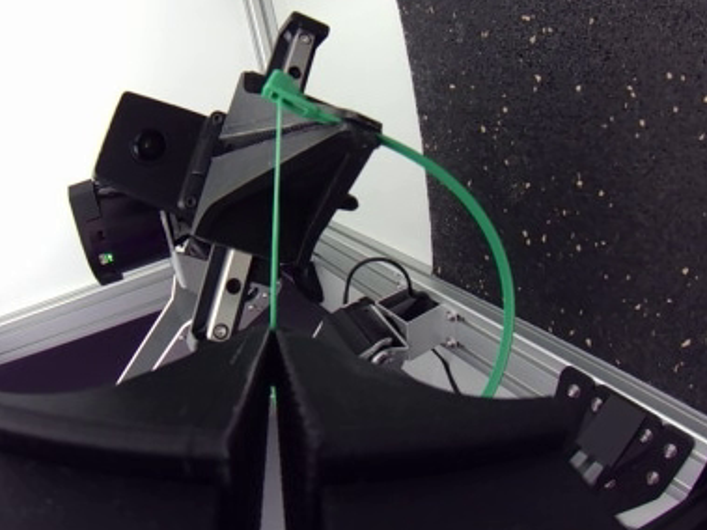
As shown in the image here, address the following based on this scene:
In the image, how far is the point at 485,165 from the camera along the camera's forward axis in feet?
1.298

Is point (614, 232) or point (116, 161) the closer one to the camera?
point (116, 161)

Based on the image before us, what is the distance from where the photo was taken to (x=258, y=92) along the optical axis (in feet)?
0.520

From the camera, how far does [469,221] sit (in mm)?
448

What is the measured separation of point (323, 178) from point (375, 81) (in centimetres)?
42.5

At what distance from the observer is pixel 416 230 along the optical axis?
0.558 metres

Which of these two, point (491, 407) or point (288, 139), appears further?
point (288, 139)

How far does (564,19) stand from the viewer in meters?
0.255

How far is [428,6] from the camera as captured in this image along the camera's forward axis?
36.2cm

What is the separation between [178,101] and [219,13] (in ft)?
0.591

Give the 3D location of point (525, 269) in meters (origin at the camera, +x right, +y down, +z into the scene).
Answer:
(0.173, 0.008, 0.403)

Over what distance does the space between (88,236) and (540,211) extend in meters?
0.358

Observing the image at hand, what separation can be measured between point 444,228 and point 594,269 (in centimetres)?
19.7

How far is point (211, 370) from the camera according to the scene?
2.52 inches

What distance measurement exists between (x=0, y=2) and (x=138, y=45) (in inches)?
10.74

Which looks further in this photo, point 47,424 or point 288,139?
point 288,139

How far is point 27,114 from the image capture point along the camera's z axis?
1.669 feet

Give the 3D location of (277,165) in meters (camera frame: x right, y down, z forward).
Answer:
(-0.021, -0.028, 0.116)

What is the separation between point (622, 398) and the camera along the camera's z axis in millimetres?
302

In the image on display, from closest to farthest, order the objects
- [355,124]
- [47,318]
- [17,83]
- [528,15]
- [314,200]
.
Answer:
[355,124], [314,200], [528,15], [17,83], [47,318]

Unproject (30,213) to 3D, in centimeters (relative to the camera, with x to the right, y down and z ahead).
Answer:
(-54.3, -7.7, 56.6)

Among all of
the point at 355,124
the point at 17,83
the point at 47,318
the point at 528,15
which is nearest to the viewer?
the point at 355,124

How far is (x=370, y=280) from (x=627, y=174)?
435mm
